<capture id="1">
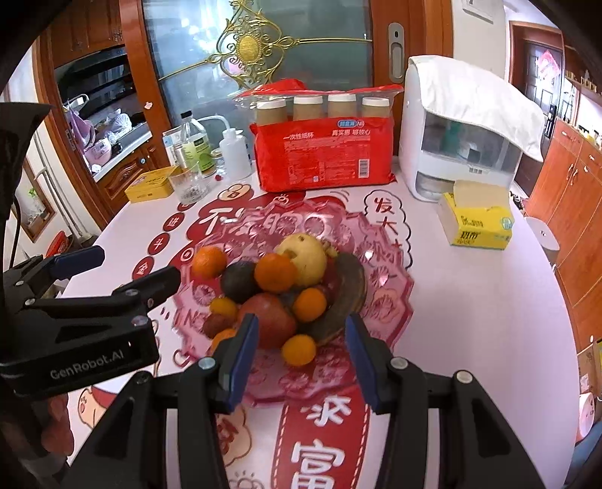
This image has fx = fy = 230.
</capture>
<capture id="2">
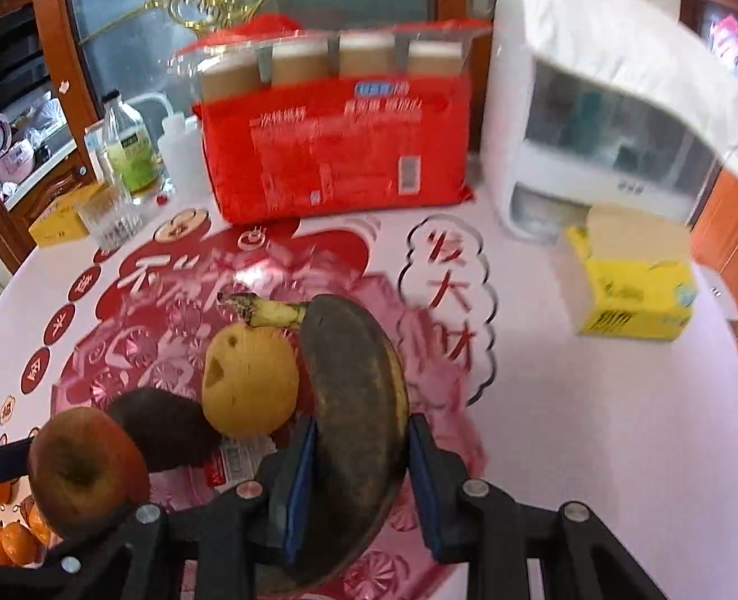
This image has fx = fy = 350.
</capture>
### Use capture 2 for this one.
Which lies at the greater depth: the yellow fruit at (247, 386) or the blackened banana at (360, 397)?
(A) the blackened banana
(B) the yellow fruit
(B) the yellow fruit

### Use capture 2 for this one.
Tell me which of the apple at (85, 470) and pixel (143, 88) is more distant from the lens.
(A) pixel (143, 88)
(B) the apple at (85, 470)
(A) pixel (143, 88)

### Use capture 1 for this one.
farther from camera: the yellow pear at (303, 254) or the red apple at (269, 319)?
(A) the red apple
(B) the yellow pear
(B) the yellow pear

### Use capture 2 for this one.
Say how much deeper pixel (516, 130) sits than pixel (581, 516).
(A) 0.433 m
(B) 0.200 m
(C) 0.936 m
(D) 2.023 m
(B) 0.200 m

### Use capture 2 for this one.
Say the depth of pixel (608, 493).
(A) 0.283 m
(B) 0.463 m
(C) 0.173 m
(C) 0.173 m

